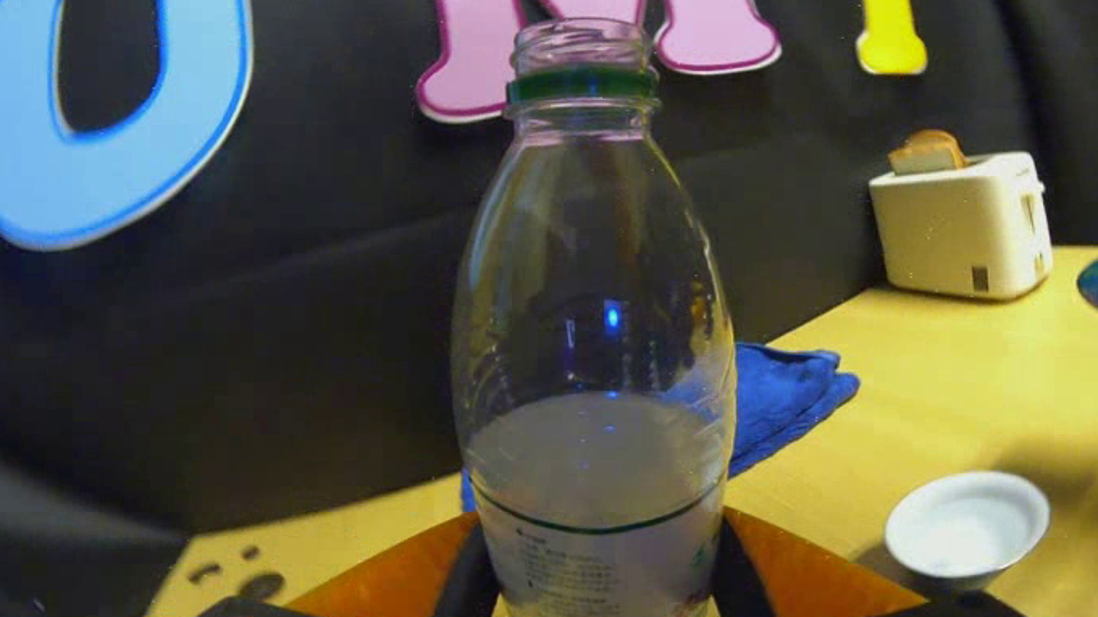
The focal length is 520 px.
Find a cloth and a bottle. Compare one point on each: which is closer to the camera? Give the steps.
Cloth: pixel (793, 385), depth ≈ 41.0 cm
Bottle: pixel (593, 333), depth ≈ 8.9 cm
Depths: 8.9 < 41.0
Closer: bottle
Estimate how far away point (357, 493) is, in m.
0.403
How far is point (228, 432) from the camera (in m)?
0.335
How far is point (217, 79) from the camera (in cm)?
26.6
